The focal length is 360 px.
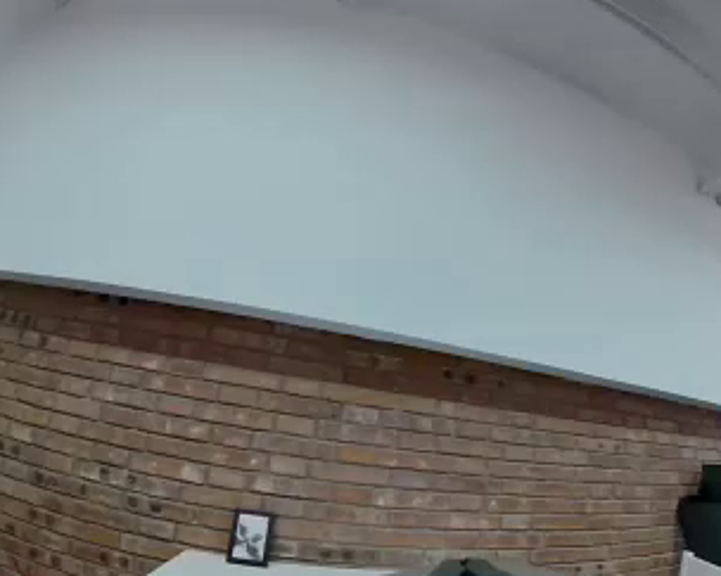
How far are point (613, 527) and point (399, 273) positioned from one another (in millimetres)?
1184

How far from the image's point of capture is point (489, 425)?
3.361 feet

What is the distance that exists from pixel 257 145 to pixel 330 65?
0.540 m

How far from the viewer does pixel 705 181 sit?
1539 millimetres

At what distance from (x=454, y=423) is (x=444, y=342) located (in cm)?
27.0

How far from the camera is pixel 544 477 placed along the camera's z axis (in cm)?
95.1

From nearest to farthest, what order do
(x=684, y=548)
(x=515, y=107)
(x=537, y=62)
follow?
(x=684, y=548), (x=515, y=107), (x=537, y=62)

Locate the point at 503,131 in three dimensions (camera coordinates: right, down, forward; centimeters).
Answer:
(56.4, -68.3, 141.8)

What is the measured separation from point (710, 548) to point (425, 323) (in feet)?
4.803

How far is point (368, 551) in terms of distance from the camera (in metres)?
0.841

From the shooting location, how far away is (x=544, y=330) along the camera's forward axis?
40.77 inches

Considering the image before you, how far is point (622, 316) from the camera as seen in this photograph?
43.17 inches

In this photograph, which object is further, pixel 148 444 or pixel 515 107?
pixel 515 107

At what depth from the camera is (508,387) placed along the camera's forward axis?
1.085 meters

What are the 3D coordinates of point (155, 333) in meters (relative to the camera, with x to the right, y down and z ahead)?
(-0.639, 0.115, 1.091)

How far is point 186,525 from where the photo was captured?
0.851 metres

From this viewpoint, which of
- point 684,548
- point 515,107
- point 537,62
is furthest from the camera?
point 537,62

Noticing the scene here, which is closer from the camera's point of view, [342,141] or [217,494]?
[217,494]

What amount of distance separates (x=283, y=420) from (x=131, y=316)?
23.39 inches

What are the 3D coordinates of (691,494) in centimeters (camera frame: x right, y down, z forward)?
(137.6, 82.4, 91.6)

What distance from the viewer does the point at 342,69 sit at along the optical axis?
1.465 metres

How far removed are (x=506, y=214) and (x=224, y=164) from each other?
37.80 inches

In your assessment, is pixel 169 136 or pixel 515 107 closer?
pixel 169 136
